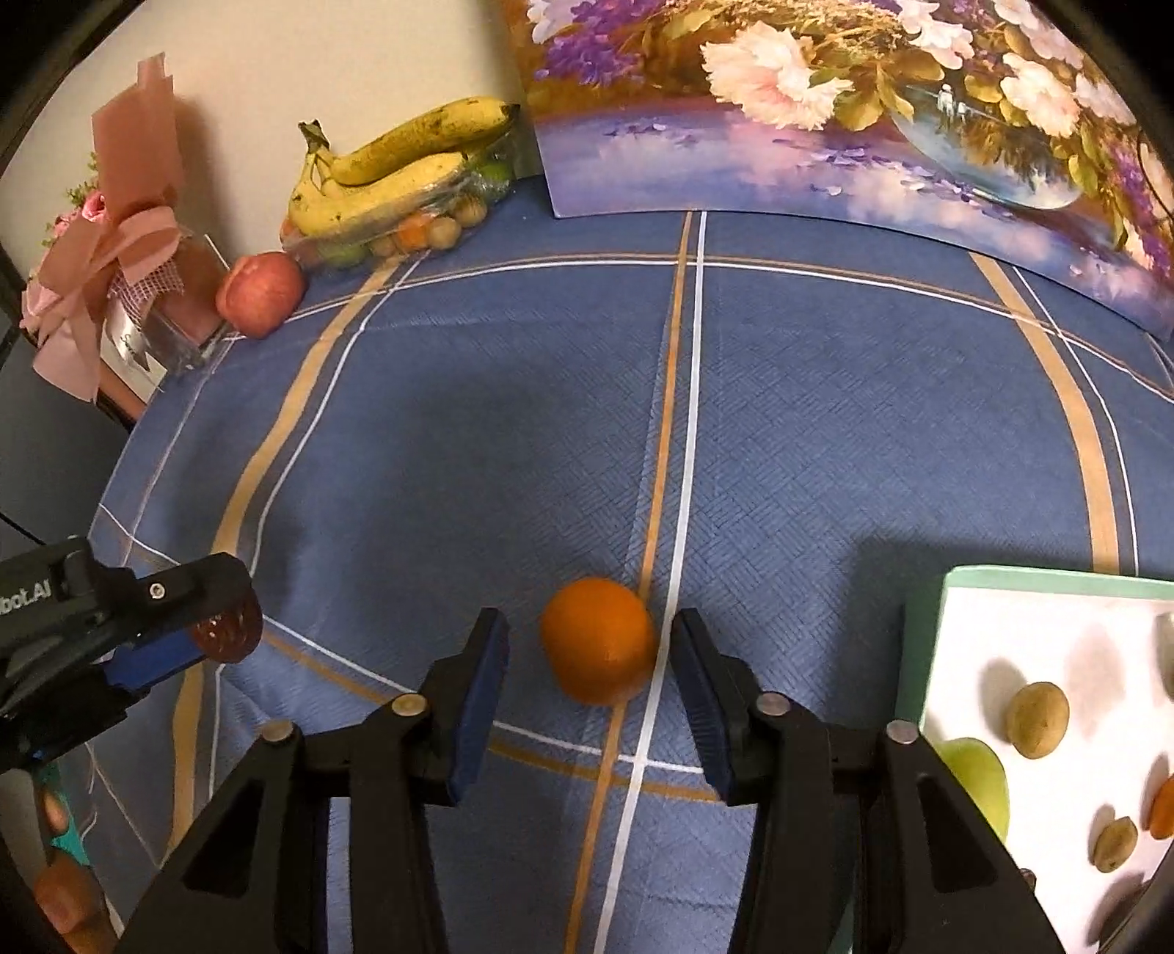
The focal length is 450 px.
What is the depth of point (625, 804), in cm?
11.2
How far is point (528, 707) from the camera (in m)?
0.13
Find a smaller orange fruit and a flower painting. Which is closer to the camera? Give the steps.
Smaller orange fruit: at (596, 627), depth: about 11.0 cm
Flower painting: at (682, 130), depth: about 19.4 cm
Compare the depths: 11.0 < 19.4
Closer to the camera: smaller orange fruit
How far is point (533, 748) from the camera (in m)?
0.13
